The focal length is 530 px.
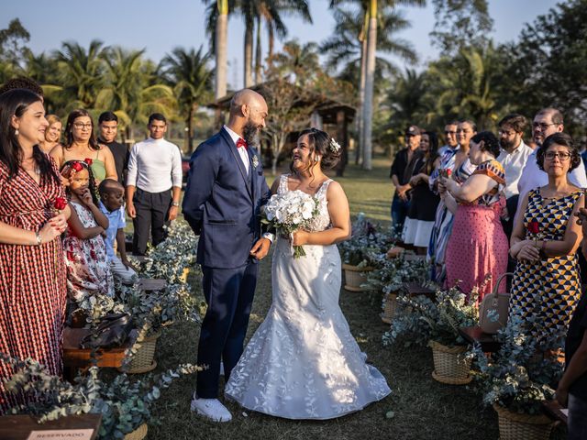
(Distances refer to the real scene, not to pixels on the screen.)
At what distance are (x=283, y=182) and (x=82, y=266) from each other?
71.7 inches

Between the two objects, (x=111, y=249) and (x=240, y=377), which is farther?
(x=111, y=249)

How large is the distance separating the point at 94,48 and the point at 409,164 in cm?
3522

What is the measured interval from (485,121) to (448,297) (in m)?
39.2

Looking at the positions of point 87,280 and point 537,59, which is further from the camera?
point 537,59

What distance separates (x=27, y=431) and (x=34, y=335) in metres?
0.76

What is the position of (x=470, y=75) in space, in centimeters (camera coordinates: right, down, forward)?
(1326, -1085, 3947)

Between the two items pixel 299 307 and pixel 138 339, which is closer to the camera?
pixel 138 339

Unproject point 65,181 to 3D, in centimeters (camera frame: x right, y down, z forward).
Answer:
(-187, -31, 430)

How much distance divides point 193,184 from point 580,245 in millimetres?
3047

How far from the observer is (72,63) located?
37344 mm

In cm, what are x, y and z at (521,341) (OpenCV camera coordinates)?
(165, 88, 380)

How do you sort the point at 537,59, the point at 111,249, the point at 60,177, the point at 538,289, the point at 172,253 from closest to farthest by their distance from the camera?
the point at 60,177 → the point at 538,289 → the point at 111,249 → the point at 172,253 → the point at 537,59

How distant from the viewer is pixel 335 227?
4289 mm

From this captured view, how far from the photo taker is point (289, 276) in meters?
4.33

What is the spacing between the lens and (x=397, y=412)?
171 inches

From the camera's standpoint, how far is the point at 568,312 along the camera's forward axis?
416 centimetres

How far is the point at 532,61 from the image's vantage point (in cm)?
3142

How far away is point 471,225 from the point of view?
530 centimetres

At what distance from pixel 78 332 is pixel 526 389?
3.20m

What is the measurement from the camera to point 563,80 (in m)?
29.4

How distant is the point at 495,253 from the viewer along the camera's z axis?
532 centimetres

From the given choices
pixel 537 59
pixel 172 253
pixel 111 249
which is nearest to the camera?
pixel 111 249
